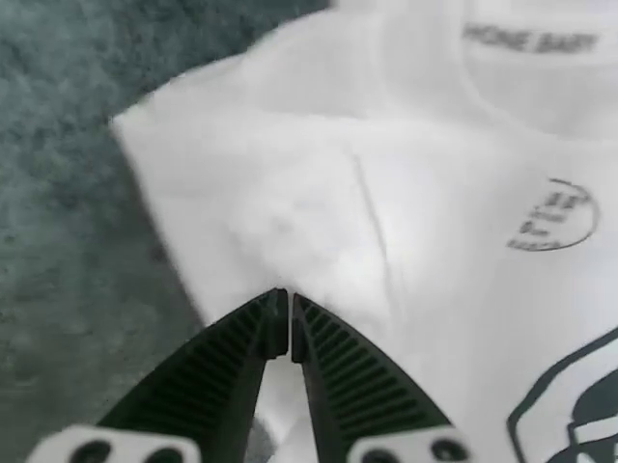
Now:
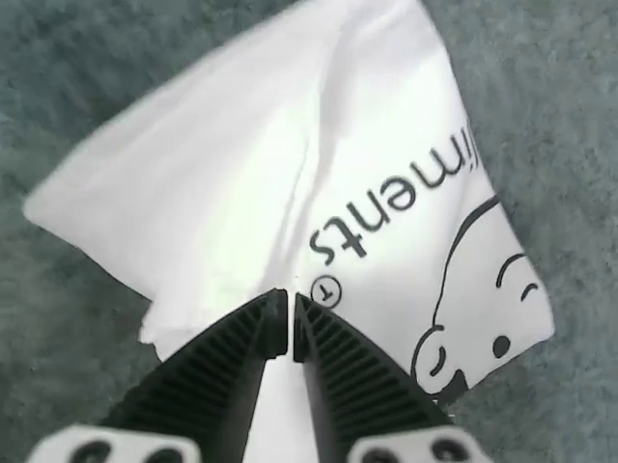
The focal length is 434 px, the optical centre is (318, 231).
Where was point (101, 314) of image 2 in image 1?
[102, 266]
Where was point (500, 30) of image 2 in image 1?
out of view
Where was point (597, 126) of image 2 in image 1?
out of view
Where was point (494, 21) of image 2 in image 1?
out of view
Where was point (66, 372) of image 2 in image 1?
[44, 324]
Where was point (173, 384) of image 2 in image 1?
on the gripper
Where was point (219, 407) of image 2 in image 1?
on the gripper
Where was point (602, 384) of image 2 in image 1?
out of view
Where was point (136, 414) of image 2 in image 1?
on the gripper
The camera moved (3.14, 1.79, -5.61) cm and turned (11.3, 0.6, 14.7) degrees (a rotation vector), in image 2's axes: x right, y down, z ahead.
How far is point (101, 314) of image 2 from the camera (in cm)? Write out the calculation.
Match in image 1: (102, 266)
Lens distortion: small
Without the rotation = (102, 266) rotated by (-11.3, -0.6, -14.7) degrees = (114, 413)
Disparity in y = 413 − 314 = 99 px
Pixels from centre = 413 − 231 = 182 px
Depth = (focal length × move down − pixels from centre × move ahead) / disparity = (434 × 1.79 − 182 × (-5.61)) / 99 = (776.86 − (-1021.02)) / 99 = 1797.88 / 99 = 18.2 cm
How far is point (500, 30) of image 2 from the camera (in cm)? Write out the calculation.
Match in image 1: out of view, so can't triangulate
Estimated depth ≈ 18.4 cm
